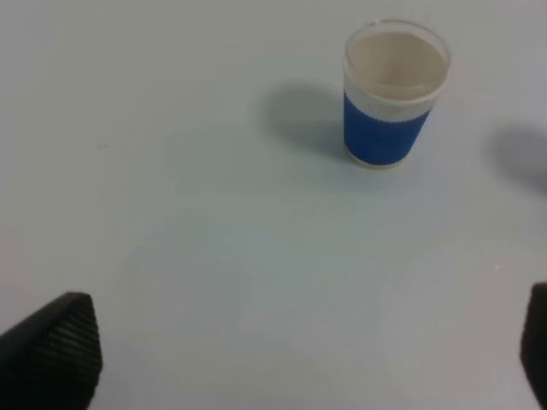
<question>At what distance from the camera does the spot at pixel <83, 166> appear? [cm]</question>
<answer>41.6 cm</answer>
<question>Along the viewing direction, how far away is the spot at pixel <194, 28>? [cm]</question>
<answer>50.4 cm</answer>
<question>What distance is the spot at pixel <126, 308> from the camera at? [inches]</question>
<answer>13.9 in</answer>
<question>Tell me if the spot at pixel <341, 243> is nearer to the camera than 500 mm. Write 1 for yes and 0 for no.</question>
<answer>1</answer>
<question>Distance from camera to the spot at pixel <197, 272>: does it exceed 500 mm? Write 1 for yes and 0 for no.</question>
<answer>0</answer>
